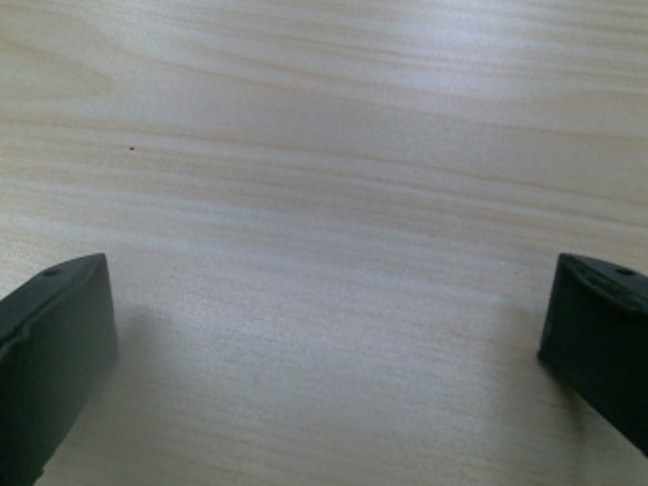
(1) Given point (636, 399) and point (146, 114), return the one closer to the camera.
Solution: point (636, 399)
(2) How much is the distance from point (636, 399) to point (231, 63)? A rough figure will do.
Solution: roughly 13 centimeters
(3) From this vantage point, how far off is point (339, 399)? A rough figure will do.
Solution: roughly 9 centimeters
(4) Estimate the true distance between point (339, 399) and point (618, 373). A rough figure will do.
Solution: roughly 5 centimeters
